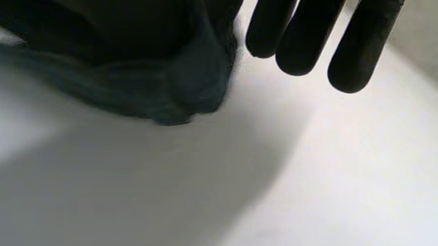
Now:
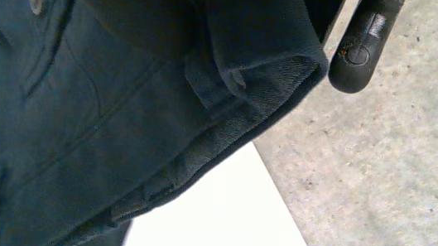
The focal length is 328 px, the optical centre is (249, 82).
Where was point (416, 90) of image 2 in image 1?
out of view
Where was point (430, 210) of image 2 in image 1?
out of view
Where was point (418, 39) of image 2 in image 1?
out of view
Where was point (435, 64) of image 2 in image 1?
out of view
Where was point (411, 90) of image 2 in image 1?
out of view
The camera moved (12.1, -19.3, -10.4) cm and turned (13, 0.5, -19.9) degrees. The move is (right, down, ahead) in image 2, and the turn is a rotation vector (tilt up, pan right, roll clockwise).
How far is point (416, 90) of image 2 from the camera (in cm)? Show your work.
Match in image 1: out of view, so can't triangulate
Depth by eye ≈ 63.4 cm
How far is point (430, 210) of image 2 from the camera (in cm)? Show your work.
Match in image 1: out of view, so can't triangulate
Depth by eye ≈ 60.6 cm
